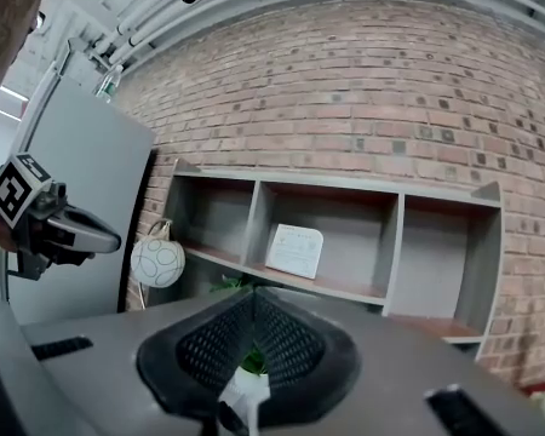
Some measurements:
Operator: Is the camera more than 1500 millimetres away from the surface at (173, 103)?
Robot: no
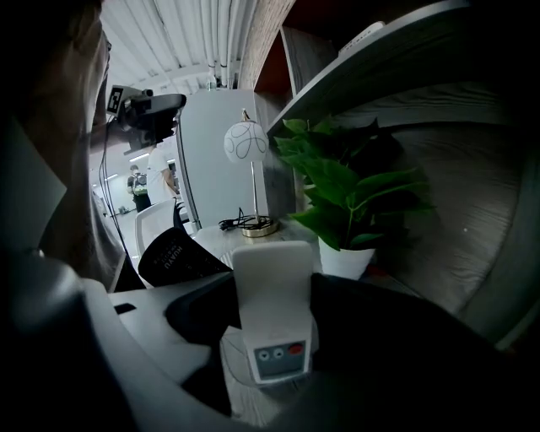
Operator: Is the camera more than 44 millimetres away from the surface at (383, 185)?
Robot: yes
